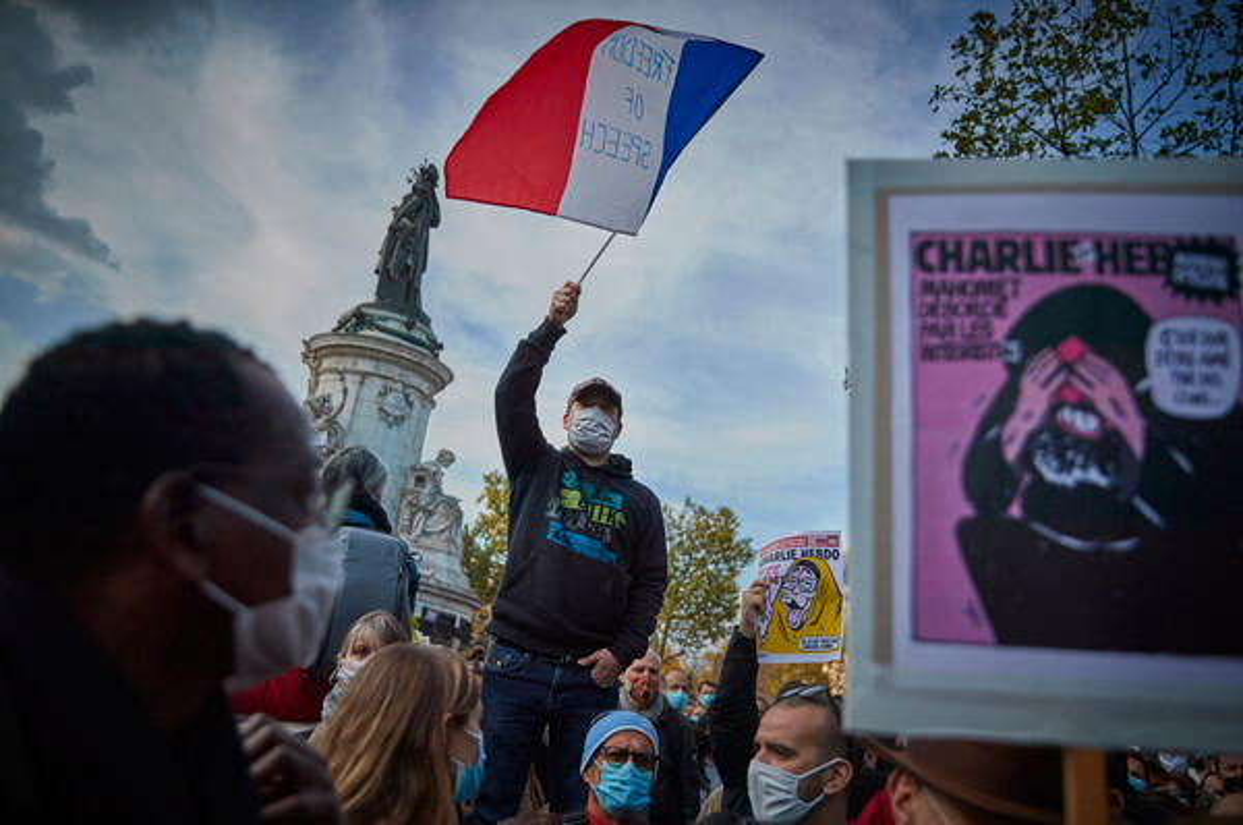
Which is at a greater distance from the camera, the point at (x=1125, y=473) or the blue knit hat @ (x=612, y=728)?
the blue knit hat @ (x=612, y=728)
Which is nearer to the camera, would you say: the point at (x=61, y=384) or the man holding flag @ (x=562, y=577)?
the point at (x=61, y=384)
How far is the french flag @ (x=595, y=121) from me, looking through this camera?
3.6 m
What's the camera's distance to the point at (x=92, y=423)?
1.6 m
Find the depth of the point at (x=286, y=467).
1.7 m
